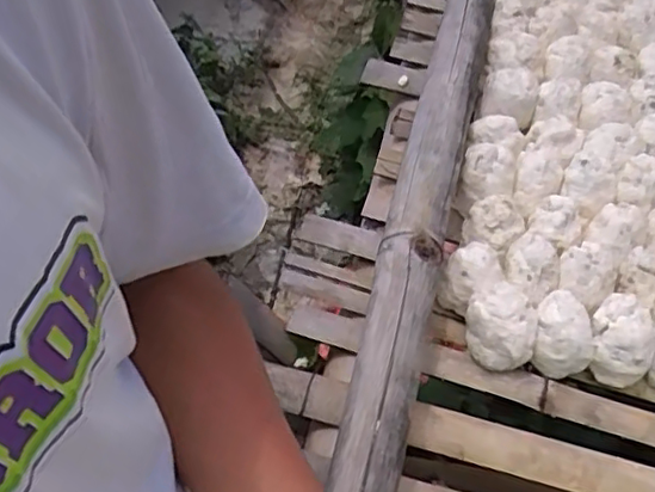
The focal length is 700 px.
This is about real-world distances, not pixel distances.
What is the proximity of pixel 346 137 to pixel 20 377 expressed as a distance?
54.88 inches

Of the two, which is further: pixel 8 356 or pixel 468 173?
pixel 468 173

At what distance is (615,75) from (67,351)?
0.789m

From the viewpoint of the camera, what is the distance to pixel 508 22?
0.884 meters

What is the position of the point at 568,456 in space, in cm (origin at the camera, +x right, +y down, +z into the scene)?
(22.2, 19.4, 63.4)

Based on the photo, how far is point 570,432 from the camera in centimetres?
65.5

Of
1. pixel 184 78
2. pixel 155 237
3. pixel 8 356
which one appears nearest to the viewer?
pixel 8 356

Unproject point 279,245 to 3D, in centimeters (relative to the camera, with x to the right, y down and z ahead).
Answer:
(-11.0, -0.1, 164.1)

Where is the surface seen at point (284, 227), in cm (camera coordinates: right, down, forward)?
(-9.9, -4.3, 163.1)

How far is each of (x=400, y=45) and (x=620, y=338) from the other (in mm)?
507

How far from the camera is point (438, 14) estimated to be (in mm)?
962

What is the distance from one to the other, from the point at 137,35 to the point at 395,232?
401mm

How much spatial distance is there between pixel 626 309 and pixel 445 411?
20.0 centimetres

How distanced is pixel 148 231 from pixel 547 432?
1.492ft

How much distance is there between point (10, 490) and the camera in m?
0.231

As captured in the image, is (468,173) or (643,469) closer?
(643,469)

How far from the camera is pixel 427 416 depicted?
2.132 ft

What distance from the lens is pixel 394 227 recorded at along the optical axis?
2.171 feet

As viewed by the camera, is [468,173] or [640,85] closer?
[468,173]

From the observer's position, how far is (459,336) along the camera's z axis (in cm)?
71.0

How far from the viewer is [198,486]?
1.362ft

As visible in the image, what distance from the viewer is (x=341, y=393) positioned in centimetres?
65.4

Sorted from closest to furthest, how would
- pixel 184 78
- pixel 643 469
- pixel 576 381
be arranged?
1. pixel 184 78
2. pixel 643 469
3. pixel 576 381
